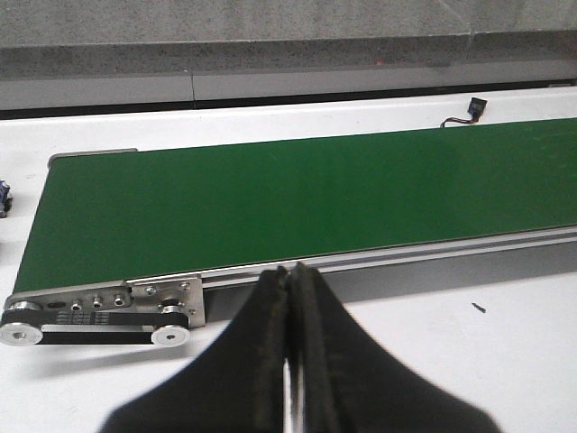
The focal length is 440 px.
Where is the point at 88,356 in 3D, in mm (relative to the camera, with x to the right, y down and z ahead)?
(-156, 124, 347)

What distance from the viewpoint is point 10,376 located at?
0.332 metres

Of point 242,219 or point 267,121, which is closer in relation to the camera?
point 242,219

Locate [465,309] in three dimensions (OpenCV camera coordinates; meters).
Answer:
(0.156, 0.100, 0.394)

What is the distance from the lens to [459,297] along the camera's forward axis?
40.3 centimetres

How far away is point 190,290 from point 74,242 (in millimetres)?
97

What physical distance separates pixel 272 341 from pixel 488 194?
0.367 meters

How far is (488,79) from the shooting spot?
67.3 centimetres

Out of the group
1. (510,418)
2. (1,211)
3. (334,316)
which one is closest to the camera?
(334,316)

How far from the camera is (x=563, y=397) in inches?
13.39

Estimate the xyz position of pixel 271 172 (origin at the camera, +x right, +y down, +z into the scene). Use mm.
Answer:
(-16, -22, 408)

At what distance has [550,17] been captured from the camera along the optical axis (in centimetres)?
65.8

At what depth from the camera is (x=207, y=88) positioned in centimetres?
59.3

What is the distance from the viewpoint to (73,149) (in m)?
0.524

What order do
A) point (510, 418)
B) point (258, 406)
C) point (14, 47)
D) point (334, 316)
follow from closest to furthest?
point (258, 406), point (334, 316), point (510, 418), point (14, 47)

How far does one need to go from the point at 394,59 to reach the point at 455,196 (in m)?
0.275

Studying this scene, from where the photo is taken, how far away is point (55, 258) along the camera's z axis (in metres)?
0.327

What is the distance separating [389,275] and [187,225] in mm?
193

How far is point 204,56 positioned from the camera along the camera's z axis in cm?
54.8

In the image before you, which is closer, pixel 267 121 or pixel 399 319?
pixel 399 319

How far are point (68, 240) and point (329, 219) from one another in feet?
0.672

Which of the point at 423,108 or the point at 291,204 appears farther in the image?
the point at 423,108

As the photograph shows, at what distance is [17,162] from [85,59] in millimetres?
141
